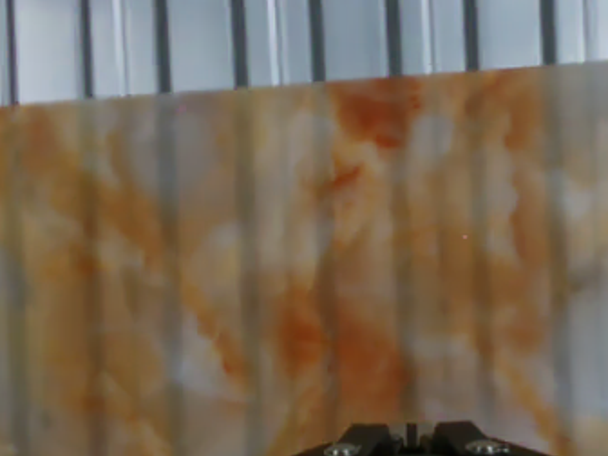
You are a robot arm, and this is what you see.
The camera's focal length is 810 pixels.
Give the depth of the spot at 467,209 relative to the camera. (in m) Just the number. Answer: 0.420
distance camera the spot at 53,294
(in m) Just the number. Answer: 0.451
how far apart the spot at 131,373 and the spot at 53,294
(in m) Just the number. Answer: 0.058
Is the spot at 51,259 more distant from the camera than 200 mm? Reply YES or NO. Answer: YES
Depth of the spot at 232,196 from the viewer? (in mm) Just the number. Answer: 438
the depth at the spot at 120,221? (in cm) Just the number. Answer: 44.7
